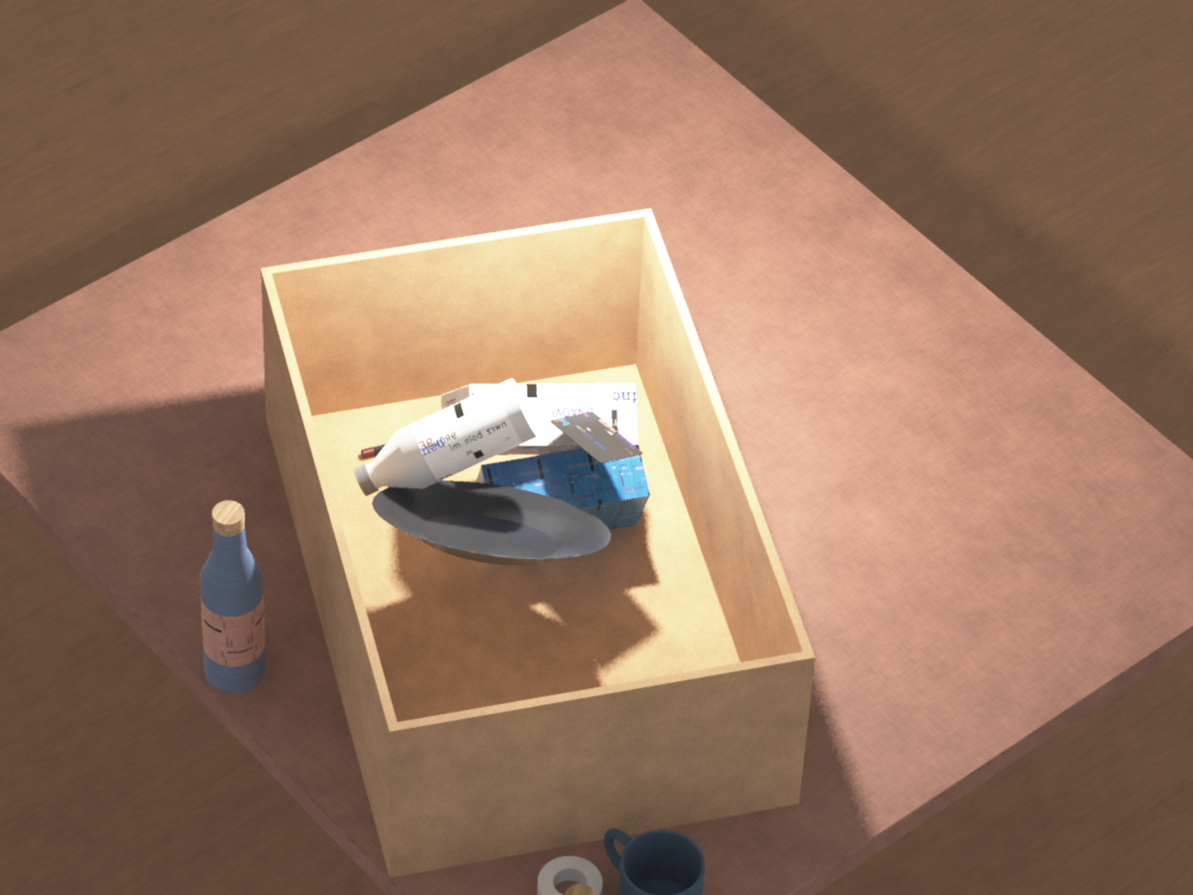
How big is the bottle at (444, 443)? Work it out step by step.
Actual size ≈ 18.3 cm
Edge pixels: (358, 483), (527, 406)
Apparent size = √((527 - 358)² + (483 - 406)²) = 186 px
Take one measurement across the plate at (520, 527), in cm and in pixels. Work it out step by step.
Actual size ≈ 22.9 cm
Edge pixels: (373, 506), (609, 540)
Apparent size = √((609 - 373)² + (540 - 506)²) = 238 px
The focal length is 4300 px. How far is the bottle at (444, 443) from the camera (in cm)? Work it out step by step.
Distance = focal length × actual size / apparent size = 4300 × 18.3 / 186 = 423.1 cm
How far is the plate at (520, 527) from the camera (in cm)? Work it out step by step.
Distance = focal length × actual size / apparent size = 4300 × 22.9 / 238 = 413.7 cm
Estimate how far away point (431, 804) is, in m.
3.97
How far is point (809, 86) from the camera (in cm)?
591.6
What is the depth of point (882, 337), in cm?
453.7
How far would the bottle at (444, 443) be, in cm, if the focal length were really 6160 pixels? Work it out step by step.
Distance = focal length × actual size / apparent size = 6160 × 18.3 / 186 = 606.1 cm
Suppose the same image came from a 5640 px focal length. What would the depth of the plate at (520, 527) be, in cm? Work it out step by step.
Distance = focal length × actual size / apparent size = 5640 × 22.9 / 238 = 542.7 cm
